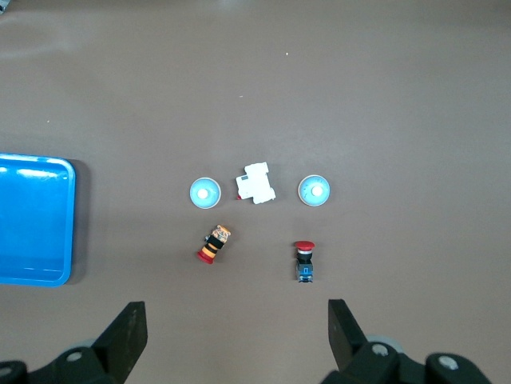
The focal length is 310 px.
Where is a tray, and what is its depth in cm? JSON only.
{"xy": [36, 183], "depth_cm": 64.0}
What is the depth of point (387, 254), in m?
0.65
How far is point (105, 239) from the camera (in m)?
0.65
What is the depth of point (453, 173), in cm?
64.4
